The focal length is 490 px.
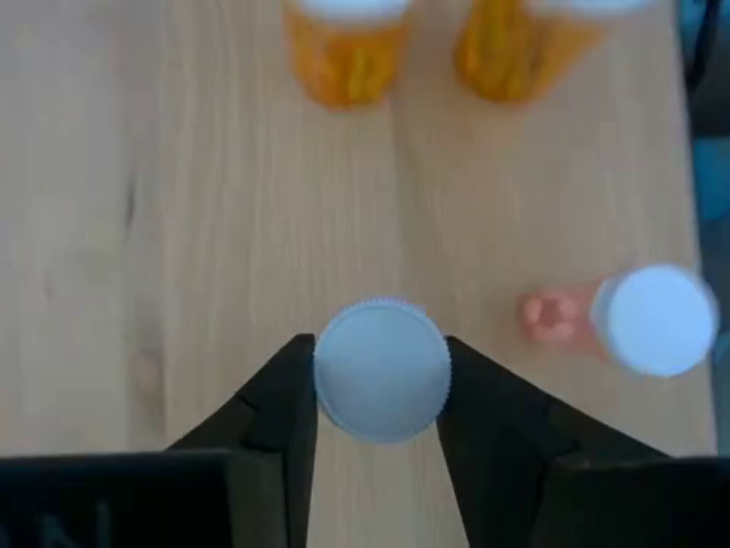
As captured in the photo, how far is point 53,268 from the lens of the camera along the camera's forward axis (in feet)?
0.697

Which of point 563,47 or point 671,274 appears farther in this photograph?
point 563,47

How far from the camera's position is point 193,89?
0.584 ft

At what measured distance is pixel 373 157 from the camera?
7.15 inches

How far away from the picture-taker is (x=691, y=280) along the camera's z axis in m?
0.122

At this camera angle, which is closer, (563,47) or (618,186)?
(563,47)

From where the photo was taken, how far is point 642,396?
18.3 centimetres

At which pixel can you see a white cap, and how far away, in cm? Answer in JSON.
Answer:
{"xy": [631, 320], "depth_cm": 12.1}

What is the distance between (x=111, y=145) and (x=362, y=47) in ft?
0.460

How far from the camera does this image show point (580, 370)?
0.182 m

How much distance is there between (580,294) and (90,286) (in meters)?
0.200

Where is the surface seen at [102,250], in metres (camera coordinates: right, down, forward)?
(-0.119, -0.011, 0.215)

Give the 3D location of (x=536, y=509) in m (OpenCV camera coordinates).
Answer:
(0.021, 0.029, 0.062)

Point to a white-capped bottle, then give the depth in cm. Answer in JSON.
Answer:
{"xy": [382, 370], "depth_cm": 9.2}

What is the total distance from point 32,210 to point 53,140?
3.4cm

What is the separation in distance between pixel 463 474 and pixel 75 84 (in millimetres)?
237

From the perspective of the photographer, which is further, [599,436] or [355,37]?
[355,37]

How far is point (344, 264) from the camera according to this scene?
178mm

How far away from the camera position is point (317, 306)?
17.6cm
